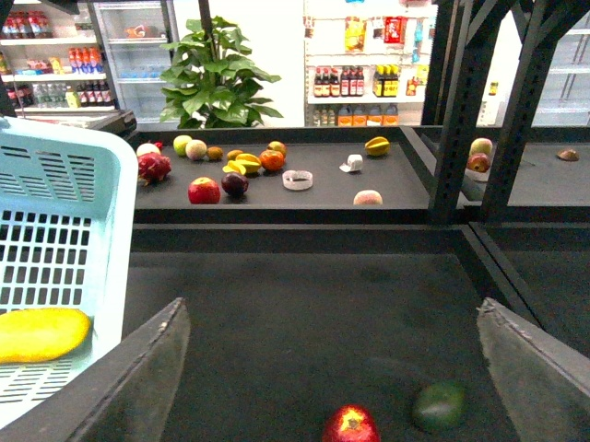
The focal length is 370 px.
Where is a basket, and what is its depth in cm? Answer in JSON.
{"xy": [68, 179], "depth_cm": 43.6}
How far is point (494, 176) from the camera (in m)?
0.86
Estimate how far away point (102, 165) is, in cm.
40.6
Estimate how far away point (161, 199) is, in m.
1.15
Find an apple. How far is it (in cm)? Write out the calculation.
Position in the image: (204, 189)
Edges: (188, 190), (218, 190)
Apparent span = 218 - 188 = 30 px
True span ≈ 8.8 cm
Depth = focal length * true span / apparent span = 370 * 8.8 / 30 = 108.5 cm
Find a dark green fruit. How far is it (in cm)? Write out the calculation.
Position in the image: (439, 405)
Edges: (413, 407), (465, 407)
Apparent span = 465 - 413 = 52 px
True span ≈ 6.8 cm
Depth = focal length * true span / apparent span = 370 * 6.8 / 52 = 48.4 cm
